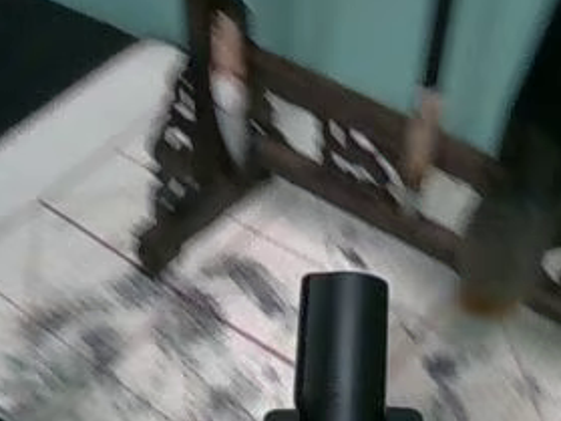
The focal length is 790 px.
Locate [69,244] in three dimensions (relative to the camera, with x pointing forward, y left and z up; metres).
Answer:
(0.389, 0.102, -0.016)

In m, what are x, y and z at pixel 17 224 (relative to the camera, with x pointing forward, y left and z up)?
(0.399, 0.131, -0.007)

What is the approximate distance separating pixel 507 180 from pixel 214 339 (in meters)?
0.165

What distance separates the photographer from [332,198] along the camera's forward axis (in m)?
0.332

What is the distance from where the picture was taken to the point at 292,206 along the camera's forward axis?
403 millimetres

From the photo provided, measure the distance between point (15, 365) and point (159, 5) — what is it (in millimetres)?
260

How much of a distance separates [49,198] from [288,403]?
171 millimetres

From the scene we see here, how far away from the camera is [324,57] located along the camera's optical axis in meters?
0.443

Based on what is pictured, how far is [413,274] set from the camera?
0.371 meters

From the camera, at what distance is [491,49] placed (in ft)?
1.215

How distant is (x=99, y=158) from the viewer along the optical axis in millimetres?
430

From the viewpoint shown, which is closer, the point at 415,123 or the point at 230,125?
the point at 415,123

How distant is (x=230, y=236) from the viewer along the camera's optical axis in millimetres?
391

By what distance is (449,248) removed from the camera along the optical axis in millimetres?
306

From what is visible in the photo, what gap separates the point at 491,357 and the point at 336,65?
188mm

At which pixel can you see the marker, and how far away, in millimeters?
(344,357), 164 millimeters

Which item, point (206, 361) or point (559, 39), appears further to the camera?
point (206, 361)

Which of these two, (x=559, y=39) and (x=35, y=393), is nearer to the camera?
(x=559, y=39)
